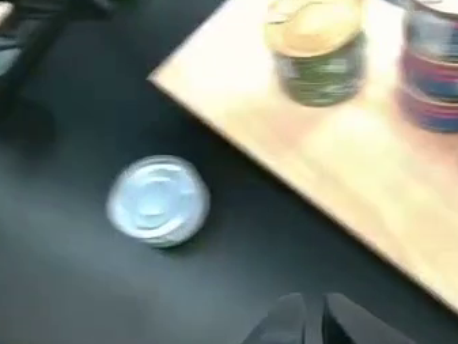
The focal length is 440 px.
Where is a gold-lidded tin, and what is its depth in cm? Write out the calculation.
Pixel: (314, 36)
Opposite edges: (269, 48), (363, 48)
Size in the image = 363 − 269 = 94 px
True size ≈ 7.4 cm
Depth = focal length × true size ÷ size in the image = 440 × 7.4 ÷ 94 = 34.6 cm
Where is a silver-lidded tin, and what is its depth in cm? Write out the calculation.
Pixel: (161, 196)
Opposite edges: (116, 180), (204, 218)
Size in the image = √((204 − 116)² + (218 − 180)²) = 96 px
True size ≈ 9.3 cm
Depth = focal length × true size ÷ size in the image = 440 × 9.3 ÷ 96 = 42.6 cm
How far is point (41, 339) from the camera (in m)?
0.434
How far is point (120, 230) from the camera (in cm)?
45.4
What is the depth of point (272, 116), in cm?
40.8
